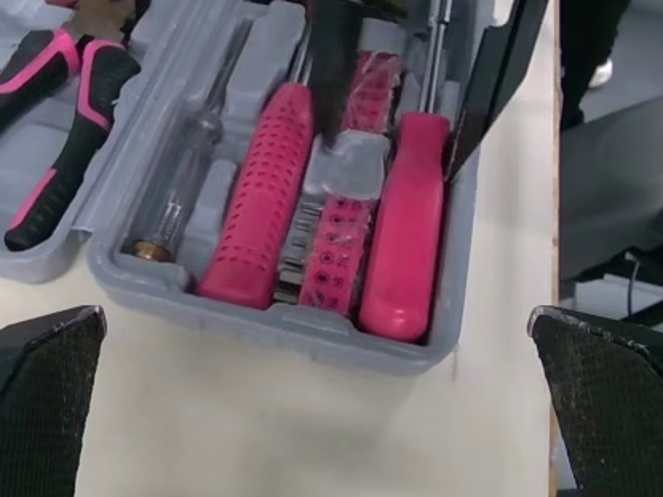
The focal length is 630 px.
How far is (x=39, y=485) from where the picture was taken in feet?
0.228

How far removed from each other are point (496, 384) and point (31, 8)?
24.0cm

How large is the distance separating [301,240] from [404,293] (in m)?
0.041

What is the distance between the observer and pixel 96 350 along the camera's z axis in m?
0.096

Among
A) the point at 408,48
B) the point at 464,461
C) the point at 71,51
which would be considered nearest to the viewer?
the point at 464,461

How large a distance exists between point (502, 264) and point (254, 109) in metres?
0.111

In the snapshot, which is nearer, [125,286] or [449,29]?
[125,286]

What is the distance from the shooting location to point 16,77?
23.5 cm

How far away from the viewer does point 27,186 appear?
0.216 m

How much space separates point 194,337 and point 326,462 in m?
0.056

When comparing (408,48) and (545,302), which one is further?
(408,48)

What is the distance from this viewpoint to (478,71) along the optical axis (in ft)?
0.714

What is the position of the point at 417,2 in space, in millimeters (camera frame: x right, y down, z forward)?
(39, -113, 302)

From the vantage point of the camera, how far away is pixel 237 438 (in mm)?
181

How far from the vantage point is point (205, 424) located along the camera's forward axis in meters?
0.182

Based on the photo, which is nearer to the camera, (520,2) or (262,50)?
(520,2)

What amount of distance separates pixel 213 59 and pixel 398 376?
14.8cm

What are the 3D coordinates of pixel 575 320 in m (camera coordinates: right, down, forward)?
(0.036, 0.011, 0.096)

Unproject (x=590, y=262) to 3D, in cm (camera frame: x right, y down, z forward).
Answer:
(16.1, 1.0, 41.3)

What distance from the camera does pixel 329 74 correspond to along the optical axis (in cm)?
22.4

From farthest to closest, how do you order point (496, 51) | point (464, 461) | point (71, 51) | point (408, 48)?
1. point (408, 48)
2. point (71, 51)
3. point (496, 51)
4. point (464, 461)

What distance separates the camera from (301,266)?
0.214 metres

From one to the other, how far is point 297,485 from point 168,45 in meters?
0.180
